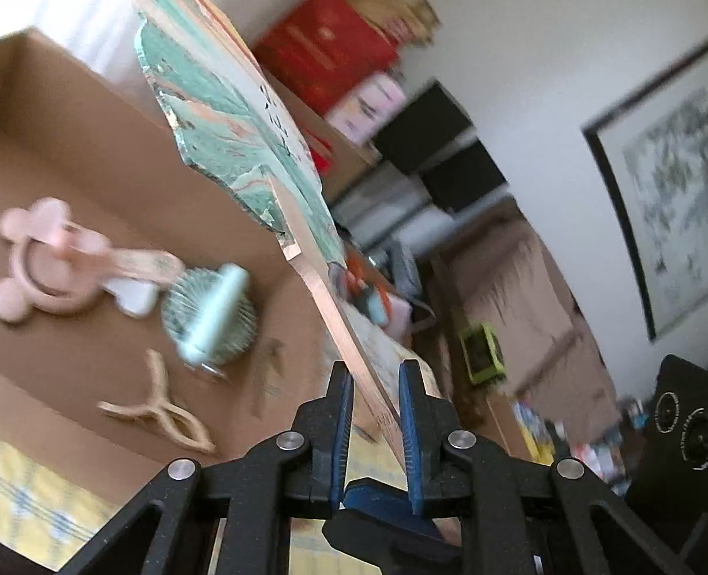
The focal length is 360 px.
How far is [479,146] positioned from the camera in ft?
3.073

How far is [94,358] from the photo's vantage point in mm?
208

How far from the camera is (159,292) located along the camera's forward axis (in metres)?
0.284

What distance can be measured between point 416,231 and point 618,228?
0.938 meters

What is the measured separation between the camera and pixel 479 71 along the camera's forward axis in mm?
901

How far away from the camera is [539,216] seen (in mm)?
1235

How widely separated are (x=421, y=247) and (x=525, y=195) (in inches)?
17.59

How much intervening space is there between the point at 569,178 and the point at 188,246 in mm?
1316

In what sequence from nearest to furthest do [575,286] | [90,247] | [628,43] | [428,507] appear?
1. [428,507]
2. [90,247]
3. [628,43]
4. [575,286]

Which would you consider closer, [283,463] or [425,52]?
[283,463]

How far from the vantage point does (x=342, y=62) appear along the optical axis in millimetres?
591

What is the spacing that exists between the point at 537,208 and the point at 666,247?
0.886m

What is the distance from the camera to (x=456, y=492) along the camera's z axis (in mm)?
64

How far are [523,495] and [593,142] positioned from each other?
1402 millimetres

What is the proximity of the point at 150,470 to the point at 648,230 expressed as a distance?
6.137 ft

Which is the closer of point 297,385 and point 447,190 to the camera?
point 297,385

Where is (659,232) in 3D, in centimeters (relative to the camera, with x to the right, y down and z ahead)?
(146.1, -26.0, 123.1)

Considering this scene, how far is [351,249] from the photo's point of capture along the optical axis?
0.929 meters

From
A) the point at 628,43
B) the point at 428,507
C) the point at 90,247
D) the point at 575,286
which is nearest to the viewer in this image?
the point at 428,507

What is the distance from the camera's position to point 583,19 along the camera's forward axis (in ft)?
2.379

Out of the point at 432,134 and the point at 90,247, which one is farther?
the point at 432,134

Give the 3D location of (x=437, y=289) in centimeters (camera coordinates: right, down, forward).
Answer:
(26.5, 0.7, 111.3)

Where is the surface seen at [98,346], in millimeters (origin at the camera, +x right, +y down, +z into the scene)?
(-193, 45, 216)
